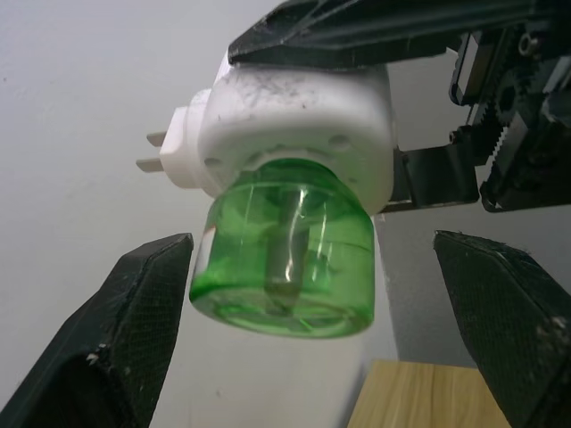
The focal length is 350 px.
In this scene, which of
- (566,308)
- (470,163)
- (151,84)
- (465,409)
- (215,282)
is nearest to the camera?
(566,308)

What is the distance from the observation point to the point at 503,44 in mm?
90

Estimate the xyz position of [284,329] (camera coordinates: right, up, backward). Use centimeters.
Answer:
(0.0, -2.9, -8.9)

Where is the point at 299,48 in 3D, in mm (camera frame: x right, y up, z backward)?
(3, 36, -77)

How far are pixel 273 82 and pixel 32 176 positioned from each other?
13.6 cm

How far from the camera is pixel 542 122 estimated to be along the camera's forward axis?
0.08m

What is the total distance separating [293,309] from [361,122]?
0.04 m

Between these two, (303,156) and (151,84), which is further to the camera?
(151,84)

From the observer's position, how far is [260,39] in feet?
0.27

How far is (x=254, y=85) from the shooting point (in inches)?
3.32

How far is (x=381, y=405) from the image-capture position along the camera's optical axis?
0.42 meters

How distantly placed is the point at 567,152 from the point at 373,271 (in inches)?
2.21

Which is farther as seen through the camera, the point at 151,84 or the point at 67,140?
the point at 151,84

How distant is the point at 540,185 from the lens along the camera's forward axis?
93mm

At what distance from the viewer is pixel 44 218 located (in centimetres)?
16.0

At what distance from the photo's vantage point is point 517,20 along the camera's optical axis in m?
0.07

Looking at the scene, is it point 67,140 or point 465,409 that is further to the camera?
point 465,409

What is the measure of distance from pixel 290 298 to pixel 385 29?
0.06m

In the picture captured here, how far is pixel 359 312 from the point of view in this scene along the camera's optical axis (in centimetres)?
7.9

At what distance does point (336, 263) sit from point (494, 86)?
76 millimetres

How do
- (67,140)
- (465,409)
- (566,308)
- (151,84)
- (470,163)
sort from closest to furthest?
(566,308), (470,163), (67,140), (151,84), (465,409)

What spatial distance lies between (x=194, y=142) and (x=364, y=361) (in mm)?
459

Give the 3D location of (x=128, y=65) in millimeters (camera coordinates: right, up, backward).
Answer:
(-95, 90, -212)
